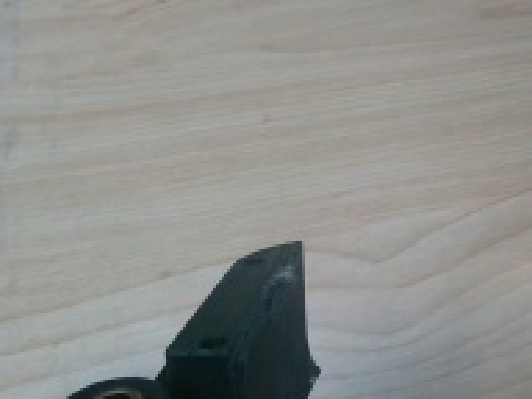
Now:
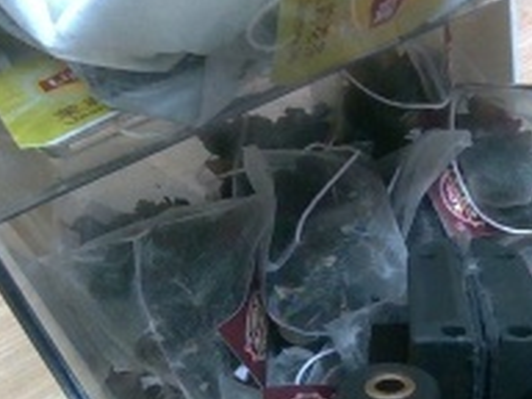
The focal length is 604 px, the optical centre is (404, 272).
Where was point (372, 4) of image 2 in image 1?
out of view
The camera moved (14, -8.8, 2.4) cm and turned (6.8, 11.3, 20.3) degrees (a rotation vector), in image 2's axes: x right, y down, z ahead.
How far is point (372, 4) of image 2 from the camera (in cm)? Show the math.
Same point in image 1: out of view, so can't triangulate
Depth ≈ 8.6 cm
